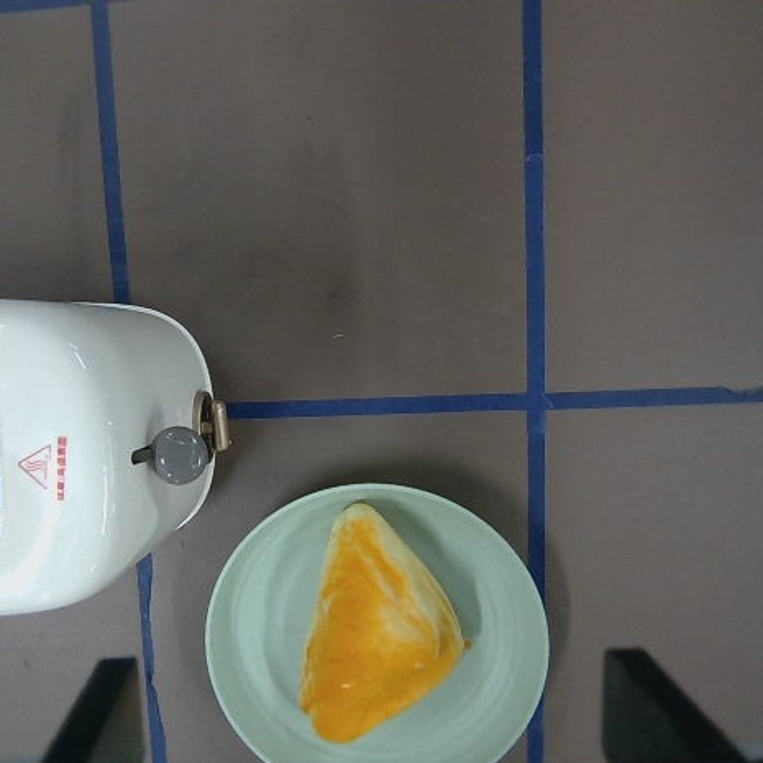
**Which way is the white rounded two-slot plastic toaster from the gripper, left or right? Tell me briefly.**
From what I can see, left.

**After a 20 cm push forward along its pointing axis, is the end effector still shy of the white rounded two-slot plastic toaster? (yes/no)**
no

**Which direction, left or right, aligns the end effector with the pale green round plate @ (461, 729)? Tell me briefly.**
It's right for the pale green round plate.

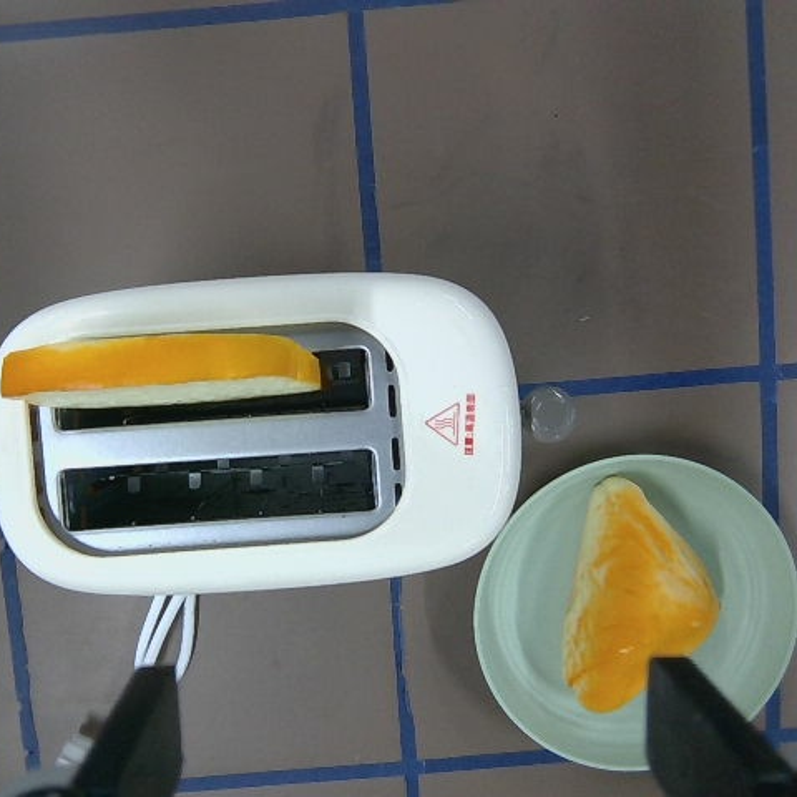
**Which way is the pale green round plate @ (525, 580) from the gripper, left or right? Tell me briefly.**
From what I can see, right.

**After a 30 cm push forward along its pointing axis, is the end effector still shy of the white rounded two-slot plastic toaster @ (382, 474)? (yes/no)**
no

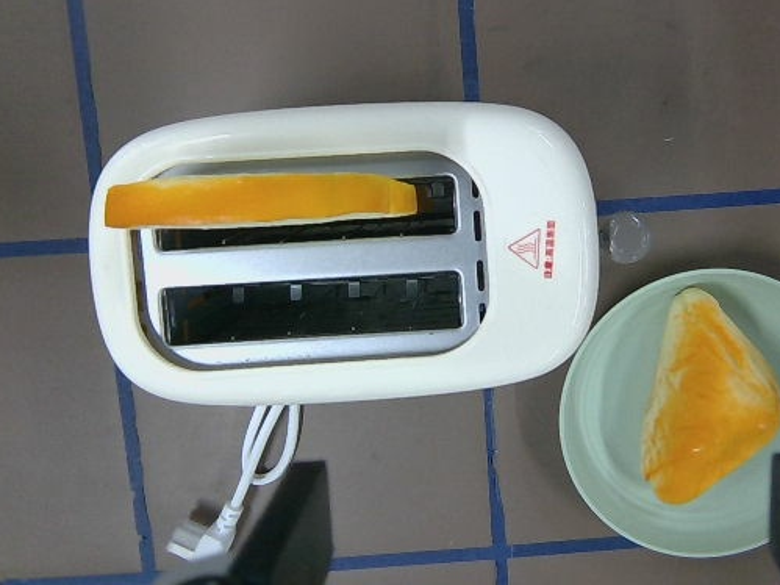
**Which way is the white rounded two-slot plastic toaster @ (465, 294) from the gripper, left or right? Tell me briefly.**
From what I can see, left.

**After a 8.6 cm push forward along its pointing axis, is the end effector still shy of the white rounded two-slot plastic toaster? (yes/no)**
yes

